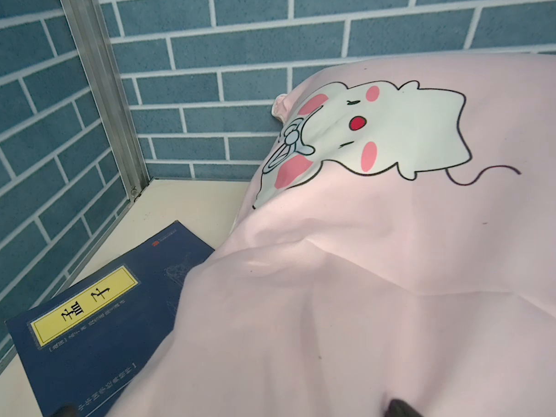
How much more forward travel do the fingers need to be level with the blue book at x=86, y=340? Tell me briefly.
127mm in the pointing direction.
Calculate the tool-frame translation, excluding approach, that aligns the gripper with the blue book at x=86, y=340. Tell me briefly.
Shift 125mm to the left and 113mm down.
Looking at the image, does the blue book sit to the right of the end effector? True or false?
False.
